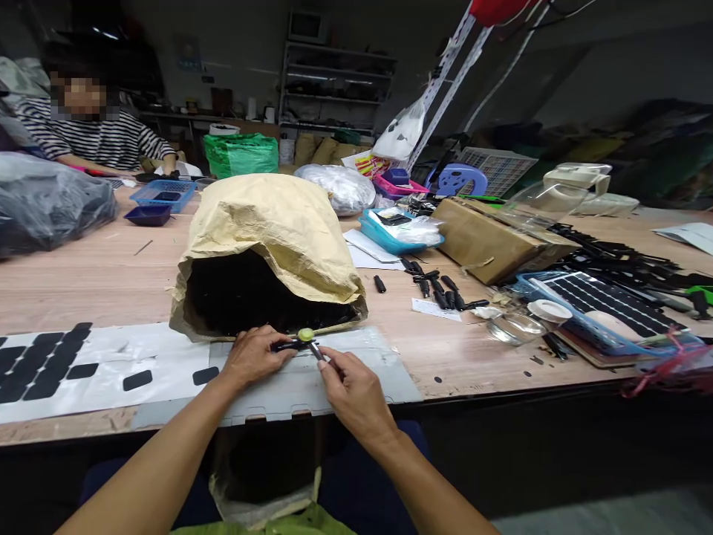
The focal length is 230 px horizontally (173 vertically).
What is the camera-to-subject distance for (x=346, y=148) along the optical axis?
113.33 inches

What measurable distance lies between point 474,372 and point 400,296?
233 millimetres

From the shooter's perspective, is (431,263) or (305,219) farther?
(431,263)

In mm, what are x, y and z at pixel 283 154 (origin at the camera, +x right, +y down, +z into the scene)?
(-1173, -2457, 3598)

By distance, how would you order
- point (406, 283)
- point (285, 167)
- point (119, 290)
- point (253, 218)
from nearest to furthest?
point (253, 218), point (119, 290), point (406, 283), point (285, 167)

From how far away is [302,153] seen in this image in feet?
11.378

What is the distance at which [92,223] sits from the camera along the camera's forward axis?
496 mm

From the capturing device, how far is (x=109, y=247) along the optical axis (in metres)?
0.478

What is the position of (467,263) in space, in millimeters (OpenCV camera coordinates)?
(310, -17, 822)

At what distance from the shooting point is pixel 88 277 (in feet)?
1.236

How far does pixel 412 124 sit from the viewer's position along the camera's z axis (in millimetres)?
1115

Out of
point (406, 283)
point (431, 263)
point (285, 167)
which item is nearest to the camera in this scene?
point (406, 283)

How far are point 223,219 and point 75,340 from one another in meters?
0.402

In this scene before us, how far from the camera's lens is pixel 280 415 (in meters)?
0.319

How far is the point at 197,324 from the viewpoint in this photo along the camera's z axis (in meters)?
0.366

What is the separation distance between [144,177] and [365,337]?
1262 mm

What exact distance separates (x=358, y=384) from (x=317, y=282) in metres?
0.213

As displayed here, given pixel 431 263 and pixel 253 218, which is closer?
pixel 253 218

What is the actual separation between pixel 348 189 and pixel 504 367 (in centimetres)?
78.5

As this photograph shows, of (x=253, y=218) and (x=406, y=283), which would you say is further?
(x=406, y=283)

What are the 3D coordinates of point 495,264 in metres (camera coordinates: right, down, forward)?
(0.346, -0.012, 0.751)

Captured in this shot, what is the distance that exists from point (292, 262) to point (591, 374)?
2.165 ft

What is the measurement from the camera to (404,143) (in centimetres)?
114.3
